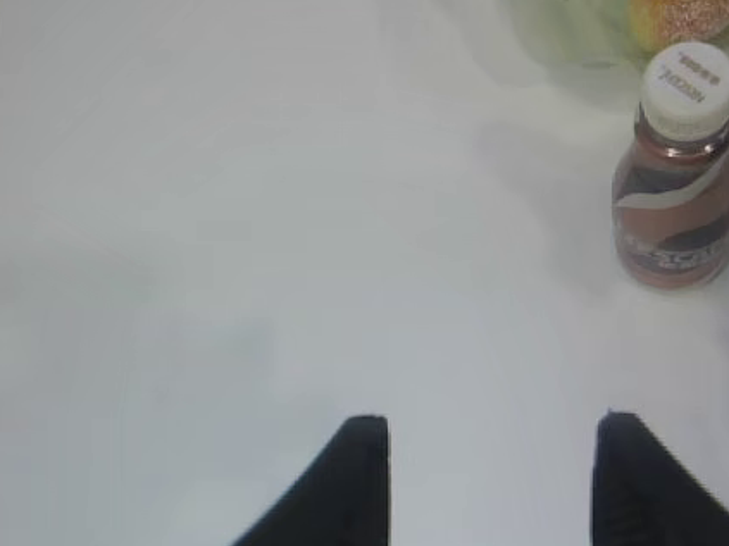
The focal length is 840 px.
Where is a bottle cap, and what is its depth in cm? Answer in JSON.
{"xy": [688, 92], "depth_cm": 28.8}
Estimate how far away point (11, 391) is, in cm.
48.3
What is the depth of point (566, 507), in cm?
40.6
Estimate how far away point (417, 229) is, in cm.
47.1
